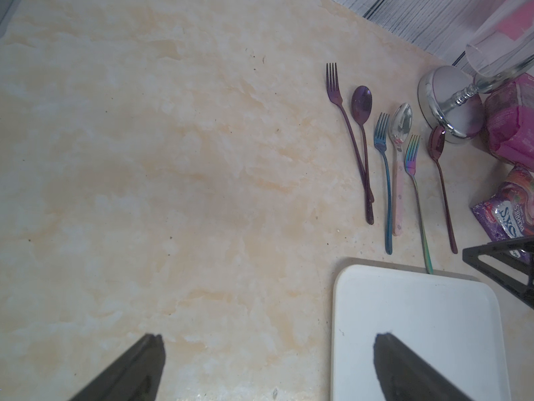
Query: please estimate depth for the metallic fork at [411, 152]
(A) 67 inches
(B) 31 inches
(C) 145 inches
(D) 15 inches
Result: D
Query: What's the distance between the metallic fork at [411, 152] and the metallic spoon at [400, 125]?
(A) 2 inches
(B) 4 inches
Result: A
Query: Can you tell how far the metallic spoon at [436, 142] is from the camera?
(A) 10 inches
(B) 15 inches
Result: B
